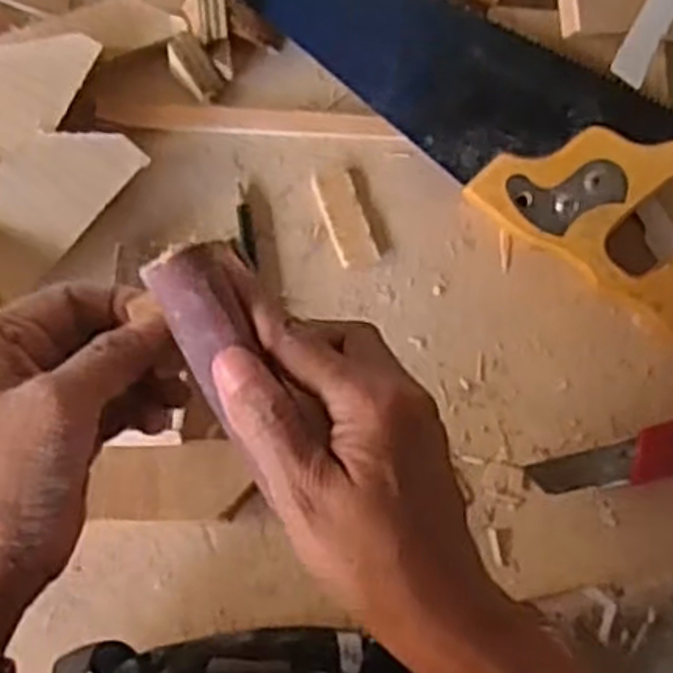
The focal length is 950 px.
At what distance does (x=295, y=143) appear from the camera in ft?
1.715

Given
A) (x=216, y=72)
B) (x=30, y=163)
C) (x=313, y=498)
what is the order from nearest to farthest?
1. (x=313, y=498)
2. (x=30, y=163)
3. (x=216, y=72)

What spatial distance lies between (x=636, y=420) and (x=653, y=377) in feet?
0.081

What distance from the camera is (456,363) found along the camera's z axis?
1.637ft

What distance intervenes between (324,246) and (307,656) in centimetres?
21.3

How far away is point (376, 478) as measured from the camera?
295mm

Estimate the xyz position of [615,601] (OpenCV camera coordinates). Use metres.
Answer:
(0.378, 0.358, 1.301)

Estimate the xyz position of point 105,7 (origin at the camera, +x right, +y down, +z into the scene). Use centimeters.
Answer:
(-12.5, -17.8, 50.8)

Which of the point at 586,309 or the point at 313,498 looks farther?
the point at 586,309

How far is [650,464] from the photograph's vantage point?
48.4 cm

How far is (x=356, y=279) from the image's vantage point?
505 mm

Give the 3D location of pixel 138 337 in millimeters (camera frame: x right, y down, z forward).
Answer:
(-68, 0, 329)

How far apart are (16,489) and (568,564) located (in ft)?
0.981

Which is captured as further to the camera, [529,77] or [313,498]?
[529,77]

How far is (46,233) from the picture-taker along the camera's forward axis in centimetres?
47.2

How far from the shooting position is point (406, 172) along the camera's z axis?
52.4cm

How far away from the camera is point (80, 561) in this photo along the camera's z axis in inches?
17.99

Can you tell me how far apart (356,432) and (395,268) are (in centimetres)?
22.0

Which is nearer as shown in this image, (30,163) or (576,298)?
(30,163)

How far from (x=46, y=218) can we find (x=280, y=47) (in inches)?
6.52

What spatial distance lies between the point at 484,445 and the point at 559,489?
1.69 inches

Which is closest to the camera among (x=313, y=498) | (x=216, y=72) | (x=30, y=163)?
(x=313, y=498)

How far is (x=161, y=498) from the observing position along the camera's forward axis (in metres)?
0.453
